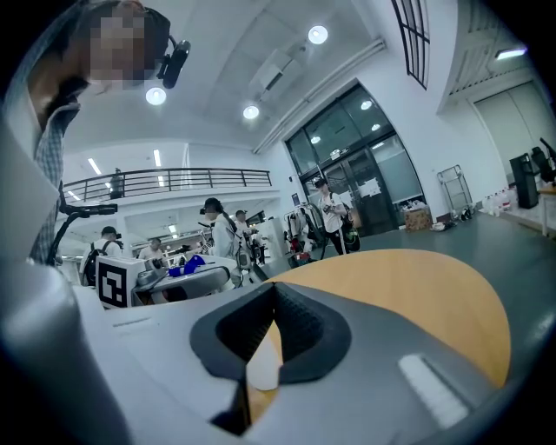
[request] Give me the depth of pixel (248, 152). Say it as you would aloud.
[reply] Four hundred five centimetres
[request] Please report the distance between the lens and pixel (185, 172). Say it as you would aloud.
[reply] Two hundred eighty-seven centimetres
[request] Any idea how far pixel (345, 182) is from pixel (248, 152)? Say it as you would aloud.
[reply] Three hundred seventeen centimetres
